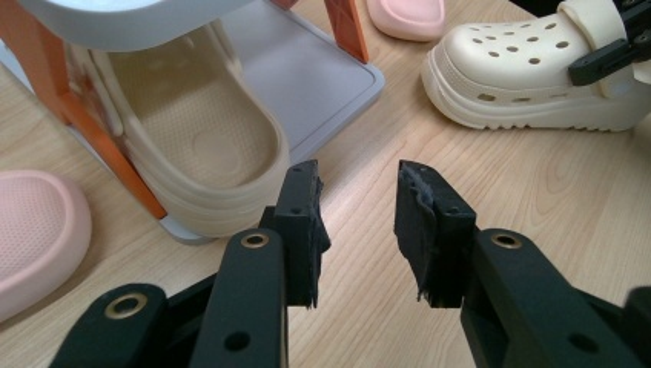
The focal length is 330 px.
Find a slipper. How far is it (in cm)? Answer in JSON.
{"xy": [493, 71], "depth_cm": 28.1}
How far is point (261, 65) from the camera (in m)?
0.313
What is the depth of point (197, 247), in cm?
22.7
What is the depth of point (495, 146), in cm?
32.2
